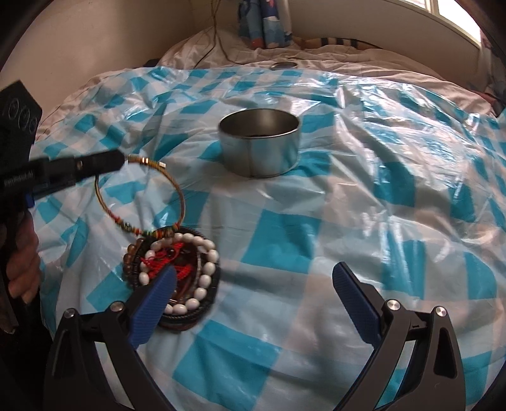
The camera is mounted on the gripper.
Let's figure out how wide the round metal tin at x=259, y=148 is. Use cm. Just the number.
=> 9
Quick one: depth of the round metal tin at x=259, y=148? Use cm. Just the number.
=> 19
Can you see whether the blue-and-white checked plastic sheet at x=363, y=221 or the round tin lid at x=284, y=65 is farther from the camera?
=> round tin lid
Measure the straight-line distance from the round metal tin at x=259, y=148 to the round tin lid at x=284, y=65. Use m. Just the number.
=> 0.60
